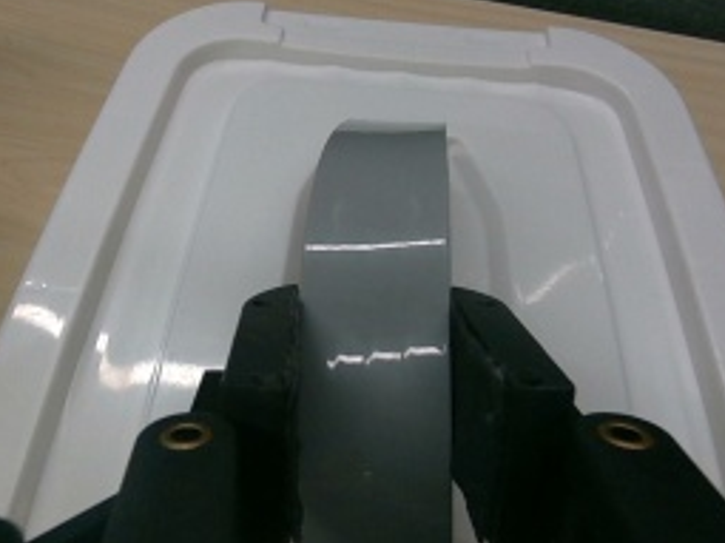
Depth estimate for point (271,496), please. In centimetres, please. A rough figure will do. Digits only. 7
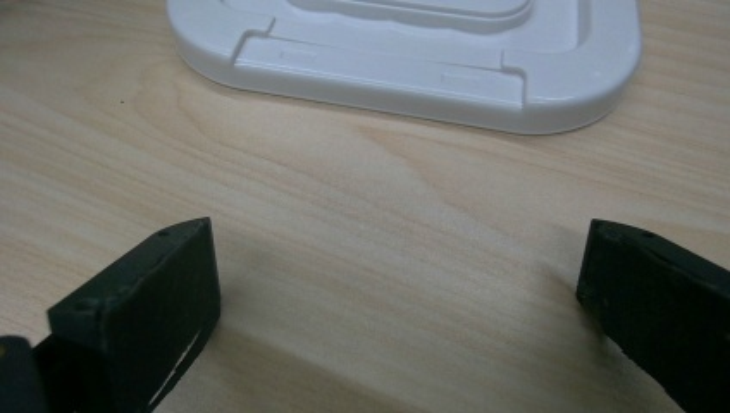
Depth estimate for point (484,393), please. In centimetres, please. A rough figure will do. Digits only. 9
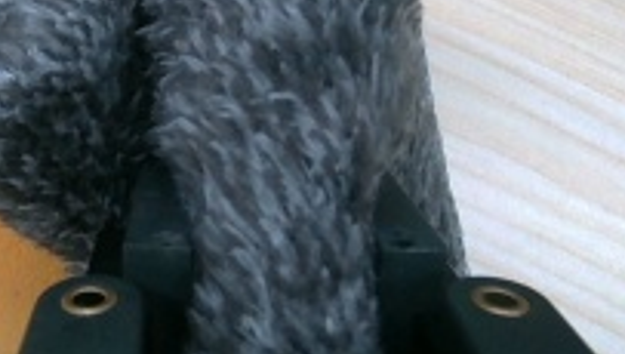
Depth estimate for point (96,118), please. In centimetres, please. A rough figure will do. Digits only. 8
